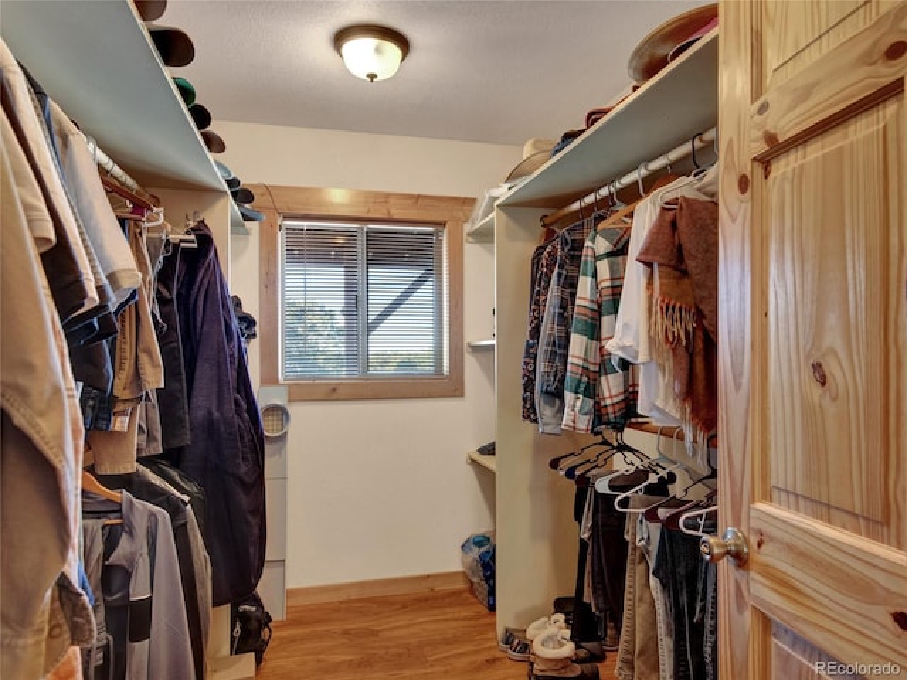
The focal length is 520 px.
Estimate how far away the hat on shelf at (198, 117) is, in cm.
158.8
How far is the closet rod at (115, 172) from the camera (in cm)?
140.1
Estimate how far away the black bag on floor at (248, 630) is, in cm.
203.5
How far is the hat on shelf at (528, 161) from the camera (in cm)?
208.8
